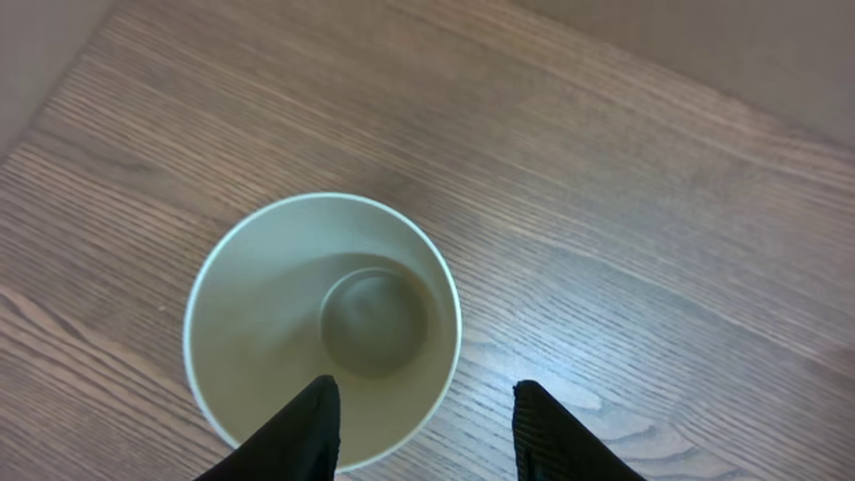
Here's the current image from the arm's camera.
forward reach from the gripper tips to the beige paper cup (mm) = 157
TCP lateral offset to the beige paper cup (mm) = left by 43
